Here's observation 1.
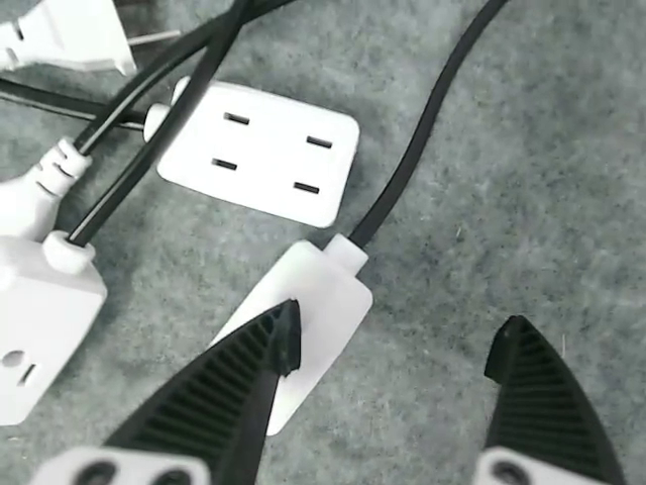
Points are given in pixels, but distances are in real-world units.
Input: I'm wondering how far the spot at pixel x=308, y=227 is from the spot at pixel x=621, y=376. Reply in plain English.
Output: The actual distance between the spot at pixel x=621, y=376 and the spot at pixel x=308, y=227 is close to 11 cm.
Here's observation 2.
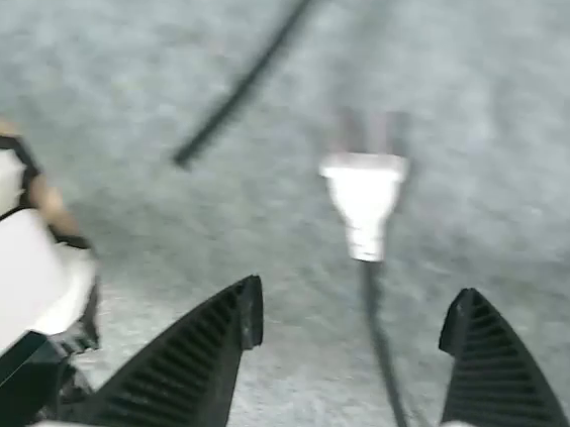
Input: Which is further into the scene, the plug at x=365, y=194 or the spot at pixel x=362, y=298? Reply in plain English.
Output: Comparing the spot at pixel x=362, y=298 and the plug at x=365, y=194, the more distant object is the spot at pixel x=362, y=298.
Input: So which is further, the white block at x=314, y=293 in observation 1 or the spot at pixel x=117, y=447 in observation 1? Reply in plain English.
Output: Between the spot at pixel x=117, y=447 in observation 1 and the white block at x=314, y=293 in observation 1, the one that lies farther from the camera is the white block at x=314, y=293 in observation 1.
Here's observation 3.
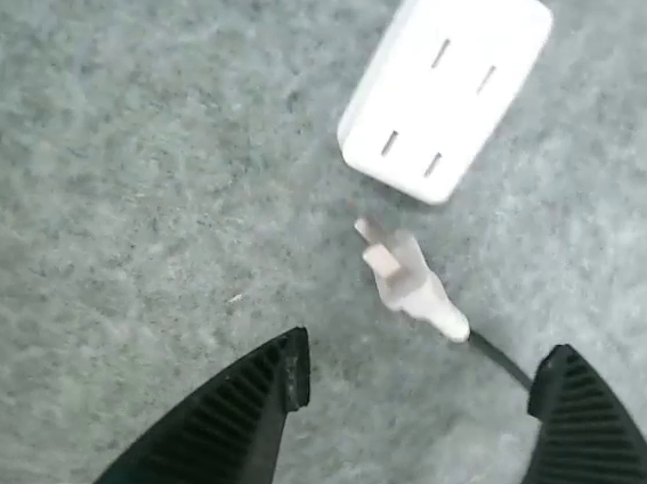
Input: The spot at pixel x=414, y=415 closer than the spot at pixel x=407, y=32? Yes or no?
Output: No
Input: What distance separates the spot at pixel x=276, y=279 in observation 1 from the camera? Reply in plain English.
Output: In camera coordinates, the spot at pixel x=276, y=279 in observation 1 has a depth of 12 cm.
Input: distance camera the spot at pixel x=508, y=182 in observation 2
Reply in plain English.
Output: Seen from the camera, the spot at pixel x=508, y=182 in observation 2 lies at a depth of 14 cm.
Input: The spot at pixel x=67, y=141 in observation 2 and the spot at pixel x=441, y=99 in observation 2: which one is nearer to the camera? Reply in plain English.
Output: Of the spot at pixel x=67, y=141 in observation 2 and the spot at pixel x=441, y=99 in observation 2, the one in front from the camera's view is the spot at pixel x=441, y=99 in observation 2.
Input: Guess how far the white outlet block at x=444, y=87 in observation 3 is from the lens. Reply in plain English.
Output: In camera coordinates, the white outlet block at x=444, y=87 in observation 3 has a depth of 11 cm.
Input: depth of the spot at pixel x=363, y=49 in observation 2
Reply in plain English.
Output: Judging by eye, the spot at pixel x=363, y=49 in observation 2 is 14 cm from the camera.
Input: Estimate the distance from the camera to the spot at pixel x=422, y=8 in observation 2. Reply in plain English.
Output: The spot at pixel x=422, y=8 in observation 2 appears at a camera distance of 13 cm.
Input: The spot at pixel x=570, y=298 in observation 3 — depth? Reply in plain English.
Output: The z-distance from the camera to the spot at pixel x=570, y=298 in observation 3 is 17 cm.
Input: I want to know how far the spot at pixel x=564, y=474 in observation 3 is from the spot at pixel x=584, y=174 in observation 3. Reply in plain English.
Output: Measured point to point, the spot at pixel x=564, y=474 in observation 3 and the spot at pixel x=584, y=174 in observation 3 are 10 cm apart.
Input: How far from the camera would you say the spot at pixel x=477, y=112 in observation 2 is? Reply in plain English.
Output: Relative to the camera, the spot at pixel x=477, y=112 in observation 2 sits at a depth of 14 cm.
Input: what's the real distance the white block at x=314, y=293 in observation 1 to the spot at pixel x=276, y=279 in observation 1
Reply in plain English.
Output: A straight line from the white block at x=314, y=293 in observation 1 to the spot at pixel x=276, y=279 in observation 1 would be 1 cm long.
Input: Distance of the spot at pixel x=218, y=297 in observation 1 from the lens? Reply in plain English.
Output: Seen from the camera, the spot at pixel x=218, y=297 in observation 1 lies at a depth of 14 cm.
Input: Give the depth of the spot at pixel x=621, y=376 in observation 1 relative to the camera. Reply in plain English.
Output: The camera is separated from the spot at pixel x=621, y=376 in observation 1 by 15 cm.
